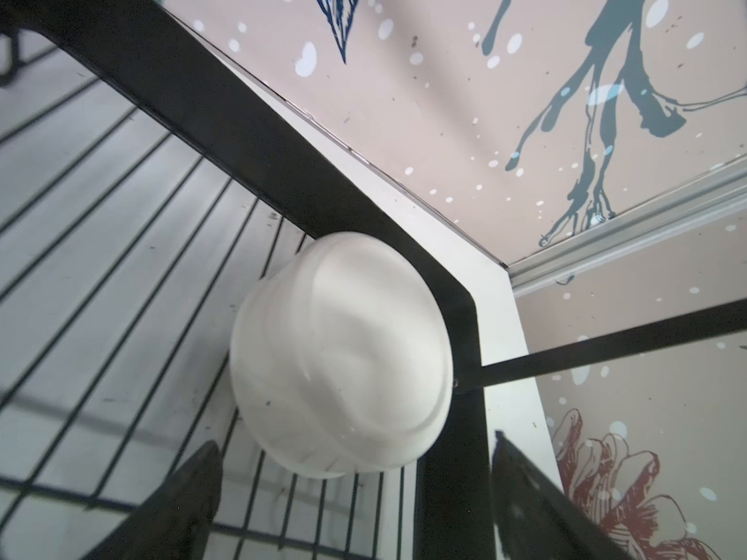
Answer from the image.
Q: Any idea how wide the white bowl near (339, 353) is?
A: approx. 109mm
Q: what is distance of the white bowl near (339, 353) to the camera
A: approx. 122mm
